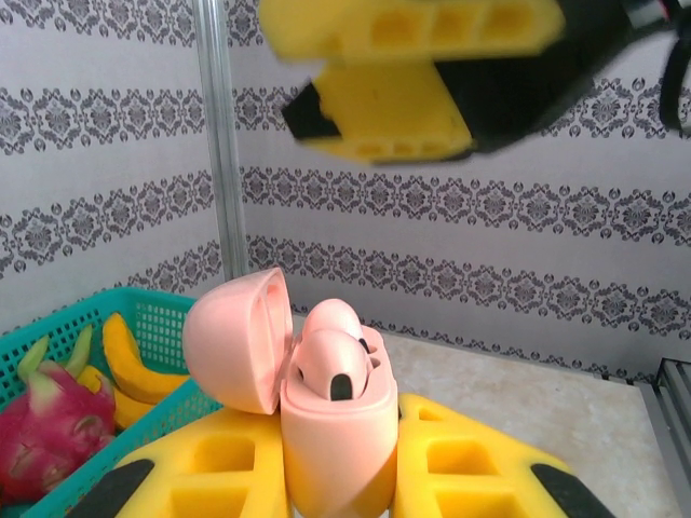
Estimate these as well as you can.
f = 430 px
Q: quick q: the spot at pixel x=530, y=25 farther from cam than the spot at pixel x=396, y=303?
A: no
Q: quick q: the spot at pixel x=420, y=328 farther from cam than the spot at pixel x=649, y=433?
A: yes
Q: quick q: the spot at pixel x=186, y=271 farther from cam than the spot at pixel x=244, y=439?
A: yes
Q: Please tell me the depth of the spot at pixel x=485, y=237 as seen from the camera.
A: 64.5 cm
